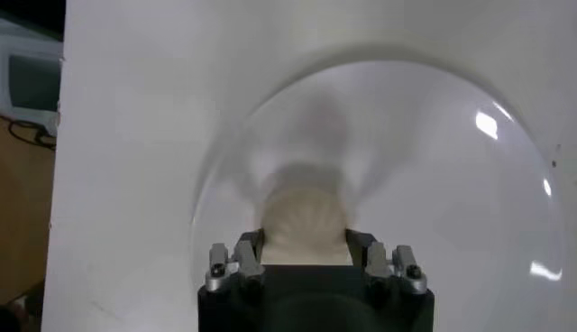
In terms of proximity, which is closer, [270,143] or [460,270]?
[270,143]

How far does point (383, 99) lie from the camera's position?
0.242m

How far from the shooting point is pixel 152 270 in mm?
255

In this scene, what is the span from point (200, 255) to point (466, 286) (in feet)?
0.780

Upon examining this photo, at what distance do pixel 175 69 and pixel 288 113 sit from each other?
0.345 feet

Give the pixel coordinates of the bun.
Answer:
[304,225]

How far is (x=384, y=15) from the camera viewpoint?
25.5 centimetres

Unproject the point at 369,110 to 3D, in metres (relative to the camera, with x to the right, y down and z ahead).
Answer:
(0.064, -0.047, 0.244)

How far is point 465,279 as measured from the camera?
26.7cm

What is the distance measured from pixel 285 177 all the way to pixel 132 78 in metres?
0.153

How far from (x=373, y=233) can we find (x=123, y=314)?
230mm

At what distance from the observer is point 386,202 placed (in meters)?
0.259

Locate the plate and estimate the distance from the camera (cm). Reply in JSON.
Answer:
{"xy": [433, 162], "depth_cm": 25.7}

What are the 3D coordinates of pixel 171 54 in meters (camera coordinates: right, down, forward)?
(-0.101, -0.095, 0.248)

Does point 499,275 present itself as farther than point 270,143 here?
Yes

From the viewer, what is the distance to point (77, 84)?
0.245 metres

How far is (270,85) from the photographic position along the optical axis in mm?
254

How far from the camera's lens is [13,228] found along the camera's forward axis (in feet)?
2.872
